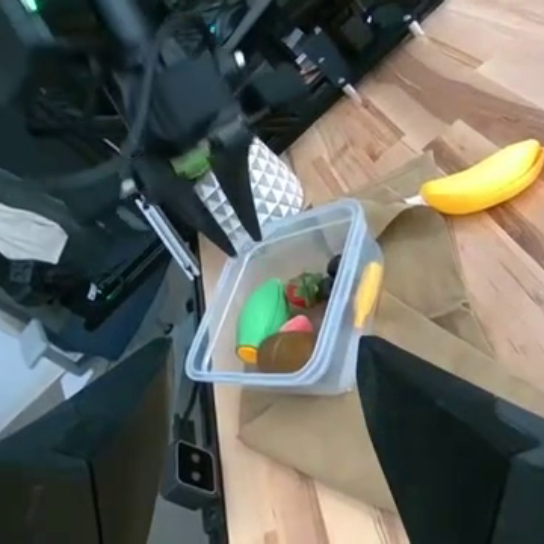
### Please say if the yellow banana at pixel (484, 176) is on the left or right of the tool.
Right, as far as I can tell.

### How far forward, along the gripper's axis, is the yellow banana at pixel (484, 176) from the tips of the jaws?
0.286 m.

